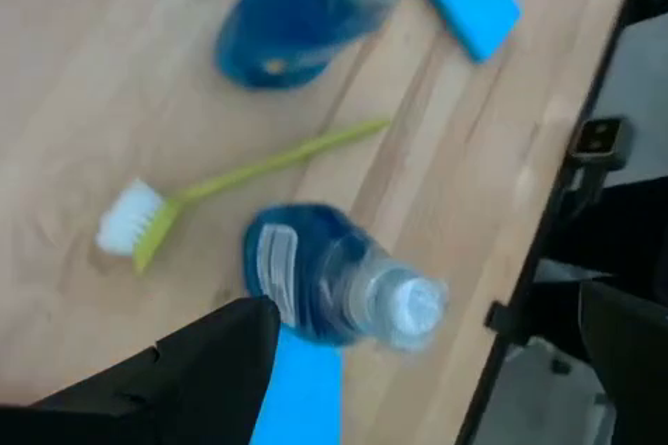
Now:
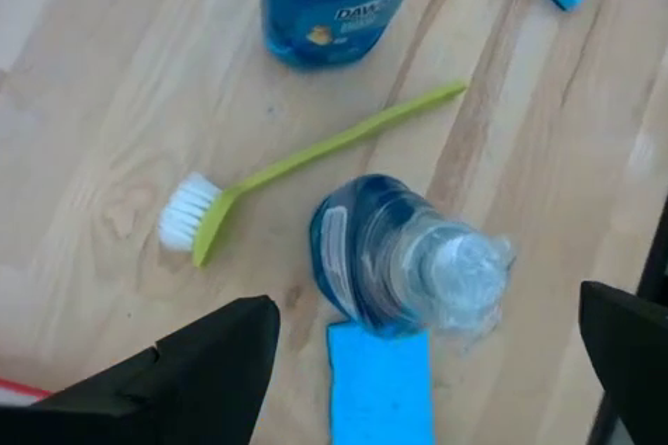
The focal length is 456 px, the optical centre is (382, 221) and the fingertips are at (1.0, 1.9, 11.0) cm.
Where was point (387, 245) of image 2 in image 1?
[345, 277]
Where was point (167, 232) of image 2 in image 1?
[108, 237]
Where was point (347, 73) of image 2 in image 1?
[288, 97]
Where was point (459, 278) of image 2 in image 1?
[409, 312]
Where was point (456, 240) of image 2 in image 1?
[409, 283]
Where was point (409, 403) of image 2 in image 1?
[324, 400]
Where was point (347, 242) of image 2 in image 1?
[297, 263]
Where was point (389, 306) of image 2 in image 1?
[344, 328]
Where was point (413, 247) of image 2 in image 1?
[371, 284]
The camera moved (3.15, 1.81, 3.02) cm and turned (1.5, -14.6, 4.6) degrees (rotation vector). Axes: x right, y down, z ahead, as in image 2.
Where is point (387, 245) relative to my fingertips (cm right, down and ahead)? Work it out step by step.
Match in image 1: (345, 277)
Lens distortion: small
Without the rotation = (345, 277) rotated by (-1.5, 14.6, -4.6) degrees = (467, 288)
Shift in x = 467 - 387 = 80 px
Pixels from centre = 467 - 382 = 85 px
Depth = (focal length × move right - pixels from centre × move ahead) / shift = (456 × 3.15 - 85 × 3.02) / 80 = (1436.4 - 256.7) / 80 = 1179.7 / 80 = 14.7 cm
Right of the camera = (x - centre x) × depth / focal length = (387 - 382) × 14.7 / 456 = 0.2 cm
Down from the camera = (y - centre y) × depth / focal length = (245 - 221) × 14.7 / 456 = 0.8 cm
Offset = (right, down, depth) - fingertips = (0.2, 0.8, 14.7) - (1.0, 1.9, 11.0) = (-0.8, -1.1, 3.7) cm
Between the fingers? no
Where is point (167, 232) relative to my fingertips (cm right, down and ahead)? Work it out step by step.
Match in image 1: (108, 237)
Lens distortion: small
Without the rotation = (108, 237) rotated by (-1.5, 14.6, -4.6) degrees = (250, 262)
Shift in x = 250 - 167 = 83 px
Pixels from centre = 250 - 382 = -132 px
Depth = (focal length × move right - pixels from centre × move ahead) / shift = (456 × 3.15 - (-132) × 3.02) / 83 = (1436.4 - (-398.64)) / 83 = 1835.04 / 83 = 22.1 cm
Right of the camera = (x - centre x) × depth / focal length = (167 - 382) × 22.1 / 456 = -10.4 cm
Down from the camera = (y - centre y) × depth / focal length = (232 - 221) × 22.1 / 456 = 0.5 cm
Offset = (right, down, depth) - fingertips = (-10.4, 0.5, 22.1) - (1.0, 1.9, 11.0) = (-11.4, -1.4, 11.1) cm
Between the fingers? no
